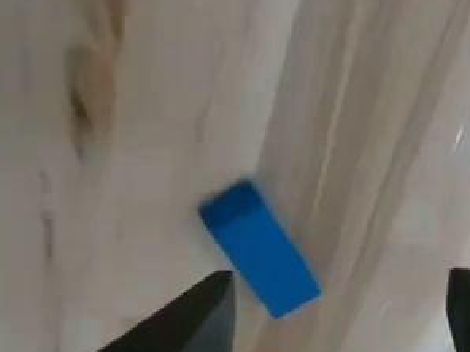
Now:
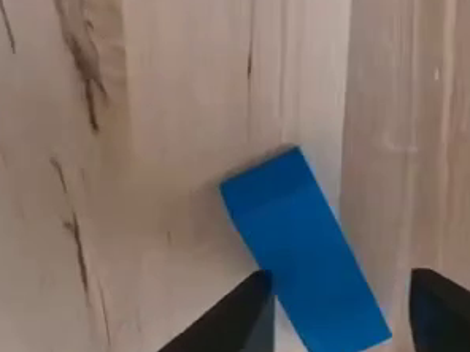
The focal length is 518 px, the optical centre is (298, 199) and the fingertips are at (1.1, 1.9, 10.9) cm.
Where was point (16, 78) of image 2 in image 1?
[25, 117]
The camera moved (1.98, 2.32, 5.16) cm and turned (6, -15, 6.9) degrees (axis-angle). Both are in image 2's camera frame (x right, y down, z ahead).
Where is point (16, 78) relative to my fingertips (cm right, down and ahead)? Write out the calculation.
Same point in image 1: (25, 117)
Lens distortion: small
Without the rotation = (25, 117) rotated by (-6, 15, -6.9) degrees = (178, 199)
Parallax in x = 178 − 16 = 162 px
Pixels from centre = 178 − 298 = -120 px
Depth = (focal length × move right − pixels from centre × move ahead) / parallax = (518 × 1.98 − (-120) × 5.16) / 162 = (1025.64 − (-619.2)) / 162 = 1644.84 / 162 = 10.2 cm
Right of the camera = (x − centre x) × depth / focal length = (16 − 298) × 10.2 / 518 = -5.6 cm
Down from the camera = (y − centre y) × depth / focal length = (78 − 199) × 10.2 / 518 = -2.4 cm
From the fingertips = (right, down, depth) − fingertips = (-5.6, -2.4, 10.2) − (1.1, 1.9, 10.9) = (-6.7, -4.3, -0.7) cm
Is that point where the fingertips would close? no
